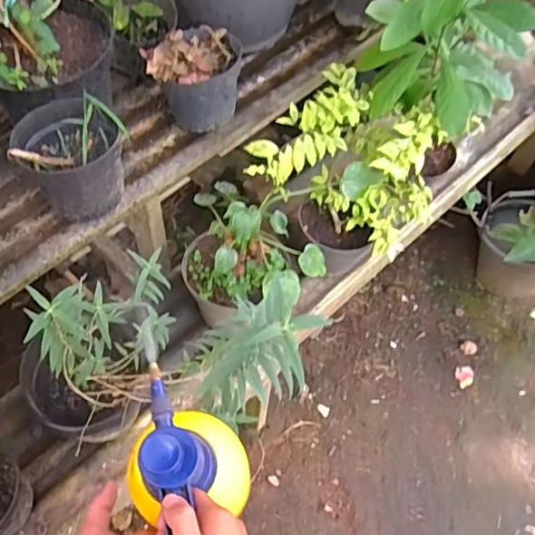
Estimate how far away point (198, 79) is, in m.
1.028
